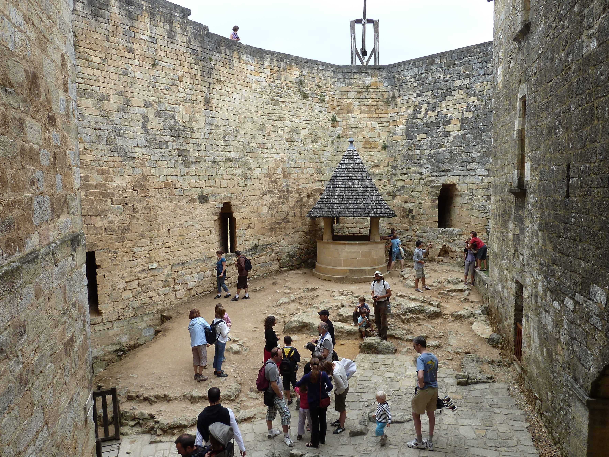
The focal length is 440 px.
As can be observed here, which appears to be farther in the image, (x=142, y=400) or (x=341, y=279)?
(x=341, y=279)

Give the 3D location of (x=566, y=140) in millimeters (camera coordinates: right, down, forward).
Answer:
(2961, -997, 4999)

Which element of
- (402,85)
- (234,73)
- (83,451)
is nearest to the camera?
(83,451)

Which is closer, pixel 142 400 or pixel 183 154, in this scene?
pixel 142 400

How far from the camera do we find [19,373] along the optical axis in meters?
2.74

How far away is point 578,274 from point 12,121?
5.21 metres

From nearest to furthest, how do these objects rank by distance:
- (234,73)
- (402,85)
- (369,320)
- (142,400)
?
(142,400) < (369,320) < (234,73) < (402,85)

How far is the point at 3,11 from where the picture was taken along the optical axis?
2651mm

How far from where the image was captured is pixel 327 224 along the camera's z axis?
14164 millimetres

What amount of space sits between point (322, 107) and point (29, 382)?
562 inches

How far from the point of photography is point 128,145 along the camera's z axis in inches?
393

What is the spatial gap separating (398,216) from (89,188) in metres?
10.8

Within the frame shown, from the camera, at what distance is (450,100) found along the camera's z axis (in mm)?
14886

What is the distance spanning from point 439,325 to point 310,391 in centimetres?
516

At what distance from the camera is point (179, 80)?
1104 cm

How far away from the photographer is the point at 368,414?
20.8 feet

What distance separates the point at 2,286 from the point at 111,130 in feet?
26.3

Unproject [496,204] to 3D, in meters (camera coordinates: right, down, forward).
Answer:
(3.97, -0.49, 9.10)

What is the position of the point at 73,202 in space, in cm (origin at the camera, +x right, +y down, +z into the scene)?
(-216, -25, 406)

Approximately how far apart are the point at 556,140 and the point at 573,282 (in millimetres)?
1750

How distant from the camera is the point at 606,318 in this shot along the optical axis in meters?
3.98

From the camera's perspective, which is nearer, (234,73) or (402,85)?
(234,73)

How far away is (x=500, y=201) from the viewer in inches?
343
